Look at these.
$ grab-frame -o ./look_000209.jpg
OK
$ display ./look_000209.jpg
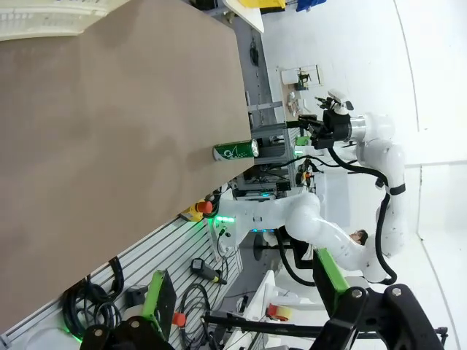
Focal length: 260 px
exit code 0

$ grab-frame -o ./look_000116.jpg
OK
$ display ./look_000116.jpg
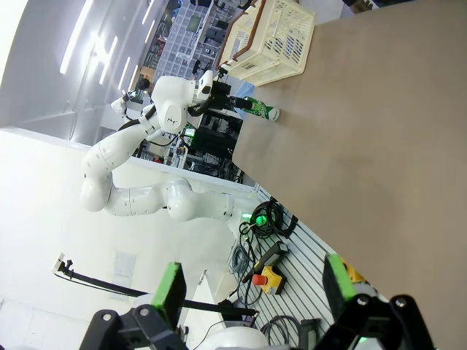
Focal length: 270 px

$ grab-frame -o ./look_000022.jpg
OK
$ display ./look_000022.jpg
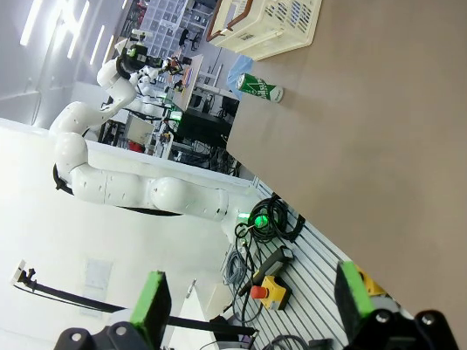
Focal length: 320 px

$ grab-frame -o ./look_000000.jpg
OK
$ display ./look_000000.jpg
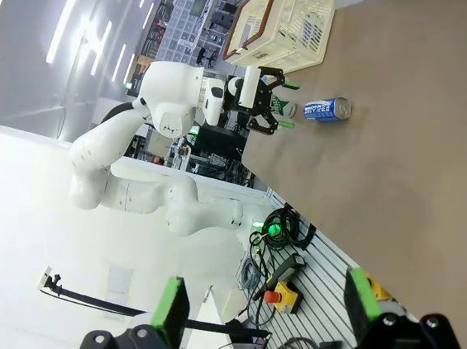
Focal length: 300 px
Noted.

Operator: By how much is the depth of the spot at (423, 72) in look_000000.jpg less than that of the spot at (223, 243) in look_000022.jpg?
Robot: 1.00 m
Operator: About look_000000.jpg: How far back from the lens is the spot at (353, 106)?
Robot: about 0.68 m
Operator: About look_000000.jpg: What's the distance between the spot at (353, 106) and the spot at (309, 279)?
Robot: about 0.49 m
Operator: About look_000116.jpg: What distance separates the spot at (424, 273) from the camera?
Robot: about 0.32 m
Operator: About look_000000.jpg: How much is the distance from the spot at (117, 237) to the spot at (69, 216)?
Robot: about 0.25 m
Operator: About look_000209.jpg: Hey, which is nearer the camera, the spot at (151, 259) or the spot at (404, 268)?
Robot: the spot at (151, 259)
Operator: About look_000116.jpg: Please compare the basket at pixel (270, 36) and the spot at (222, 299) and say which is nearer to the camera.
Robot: the basket at pixel (270, 36)
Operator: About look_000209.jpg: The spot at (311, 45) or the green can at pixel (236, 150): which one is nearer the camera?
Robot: the green can at pixel (236, 150)
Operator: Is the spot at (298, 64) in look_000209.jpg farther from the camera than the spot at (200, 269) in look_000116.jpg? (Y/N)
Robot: Y
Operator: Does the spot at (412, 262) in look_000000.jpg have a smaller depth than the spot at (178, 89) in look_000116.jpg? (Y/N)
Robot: Y
